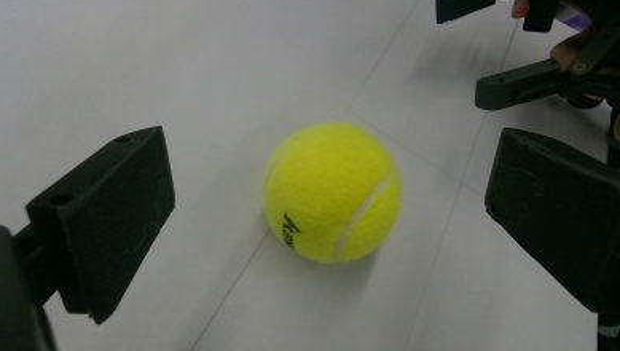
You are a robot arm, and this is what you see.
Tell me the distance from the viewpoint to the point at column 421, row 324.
7.4 in
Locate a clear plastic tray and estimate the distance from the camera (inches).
I can't answer that: there isn't a clear plastic tray in the photo.
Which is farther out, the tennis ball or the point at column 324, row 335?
The point at column 324, row 335
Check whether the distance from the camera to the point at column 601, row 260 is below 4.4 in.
Yes
